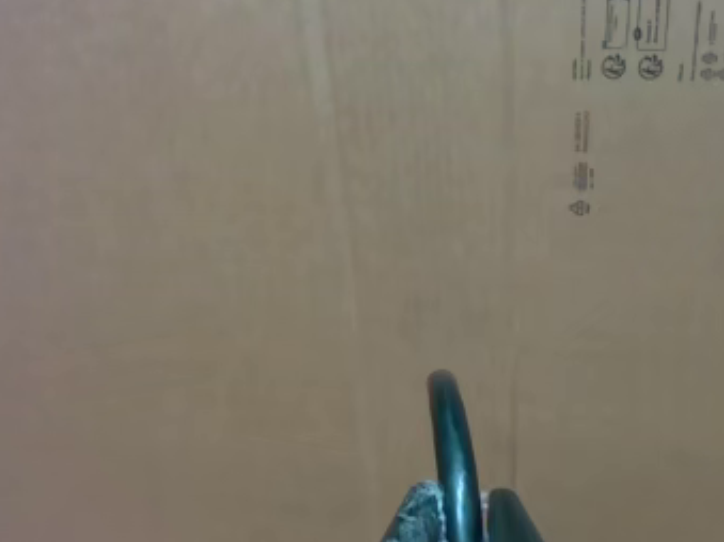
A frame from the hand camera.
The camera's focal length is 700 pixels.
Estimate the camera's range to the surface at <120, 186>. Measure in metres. Roughly 0.609 metres from the viewpoint.
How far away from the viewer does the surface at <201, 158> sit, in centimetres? About 57.2 centimetres from the camera.
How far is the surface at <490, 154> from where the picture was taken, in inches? Somewhere near 19.4 inches.
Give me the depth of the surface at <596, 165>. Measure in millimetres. Roughly 468 millimetres.
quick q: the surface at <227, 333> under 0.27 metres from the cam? nope
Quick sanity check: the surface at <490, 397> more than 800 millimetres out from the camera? nope
